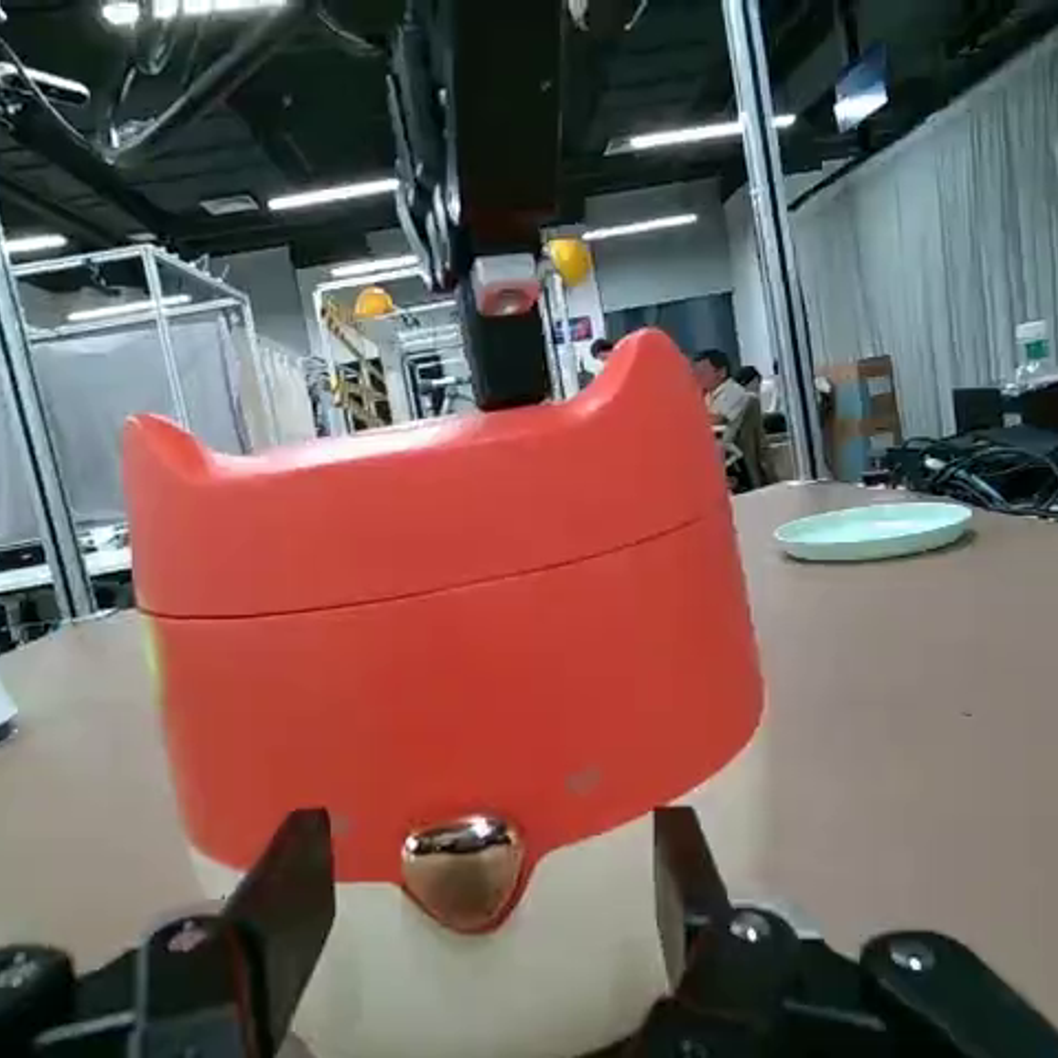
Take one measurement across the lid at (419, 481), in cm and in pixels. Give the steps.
Actual size ~ 14.7 cm
Edge pixels: (130, 530), (710, 432)
Size in pixels = sqrt((710 - 130)**2 + (530 - 432)**2) = 588 px
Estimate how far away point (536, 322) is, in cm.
27.9
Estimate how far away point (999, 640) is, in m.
0.51
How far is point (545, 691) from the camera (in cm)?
18.9
